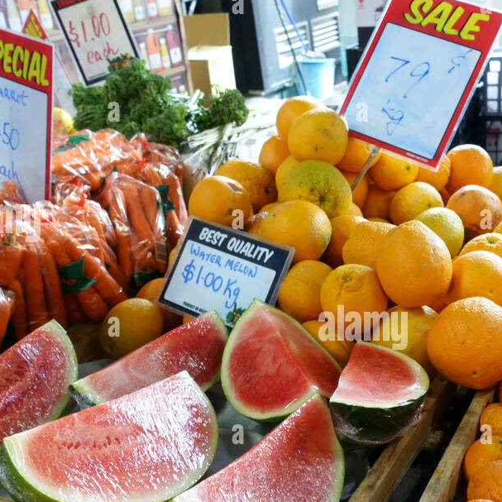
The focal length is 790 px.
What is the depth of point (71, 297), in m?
1.302
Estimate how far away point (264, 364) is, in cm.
107.5
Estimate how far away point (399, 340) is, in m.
1.101
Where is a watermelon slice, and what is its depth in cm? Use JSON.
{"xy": [112, 455], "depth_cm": 93.3}
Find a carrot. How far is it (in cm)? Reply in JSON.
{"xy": [52, 285], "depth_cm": 123.9}
